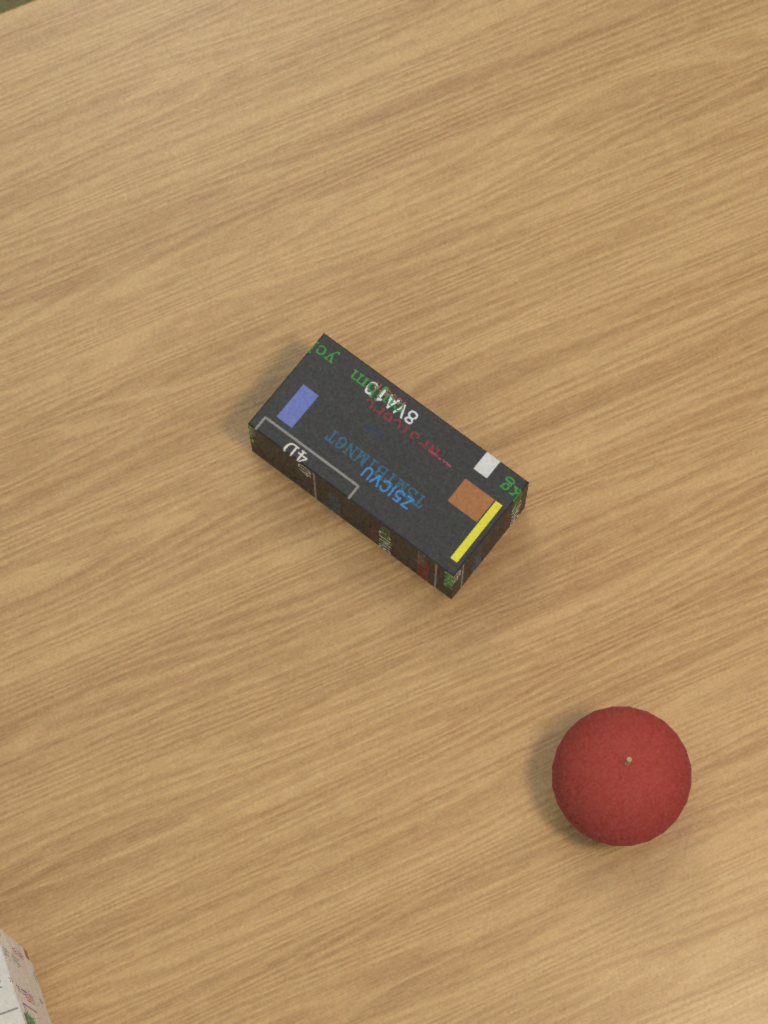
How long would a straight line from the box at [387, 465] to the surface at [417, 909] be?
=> 23 centimeters
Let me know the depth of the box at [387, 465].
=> 126 centimeters
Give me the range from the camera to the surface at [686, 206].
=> 136 centimeters
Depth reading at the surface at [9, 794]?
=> 126 centimeters
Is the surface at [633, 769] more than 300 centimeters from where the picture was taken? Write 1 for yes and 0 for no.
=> 0
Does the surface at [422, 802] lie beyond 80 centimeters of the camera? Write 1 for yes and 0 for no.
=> 1
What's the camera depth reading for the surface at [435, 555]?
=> 125 centimeters
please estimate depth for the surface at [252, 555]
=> 130 centimeters
